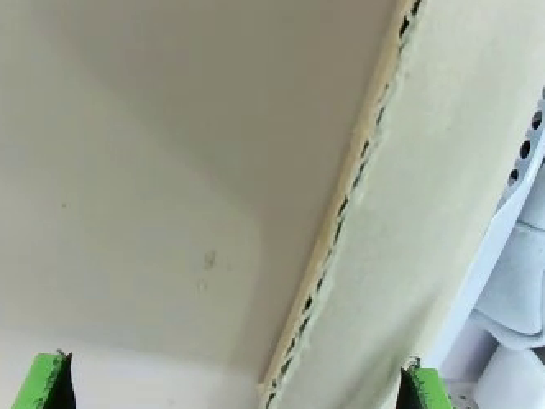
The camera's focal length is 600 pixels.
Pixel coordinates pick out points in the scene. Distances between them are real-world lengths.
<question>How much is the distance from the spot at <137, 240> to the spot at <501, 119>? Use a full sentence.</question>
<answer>From the spot at <137, 240> to the spot at <501, 119> it is 17.4 cm.</answer>
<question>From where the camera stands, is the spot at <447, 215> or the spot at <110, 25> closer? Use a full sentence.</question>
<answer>Of the spot at <447, 215> and the spot at <110, 25>, the lower depth value goes to the spot at <447, 215>.</answer>
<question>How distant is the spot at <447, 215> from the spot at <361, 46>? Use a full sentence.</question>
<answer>Taking depth into account, the spot at <361, 46> and the spot at <447, 215> are 13.3 cm apart.</answer>
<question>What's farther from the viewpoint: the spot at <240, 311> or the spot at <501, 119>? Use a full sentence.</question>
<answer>When the spot at <240, 311> and the spot at <501, 119> are compared by camera distance, the farther is the spot at <240, 311>.</answer>
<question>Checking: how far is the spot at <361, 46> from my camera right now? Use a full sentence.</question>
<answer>Measured from the camera, the spot at <361, 46> is 25.4 cm away.</answer>
